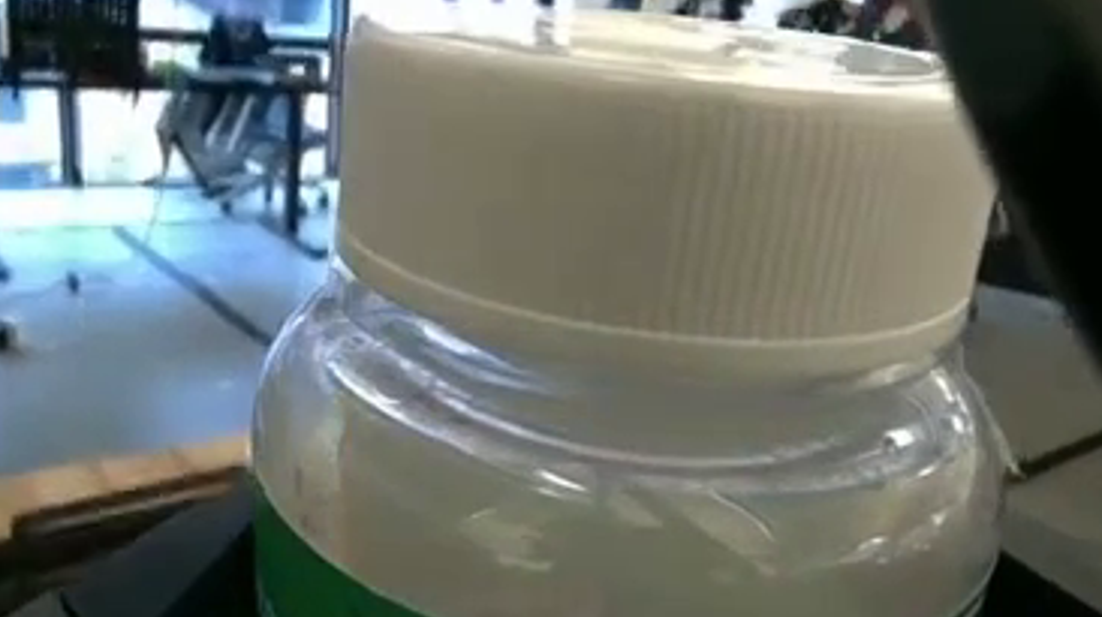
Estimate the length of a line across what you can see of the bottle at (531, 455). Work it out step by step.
Physical size ≈ 5.6 cm
Edges: (254, 455), (1001, 455)
Size in pixels = 1001 - 254 = 747 px
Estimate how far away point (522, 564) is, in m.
0.059
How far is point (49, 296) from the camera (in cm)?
344.8
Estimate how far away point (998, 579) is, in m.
0.083
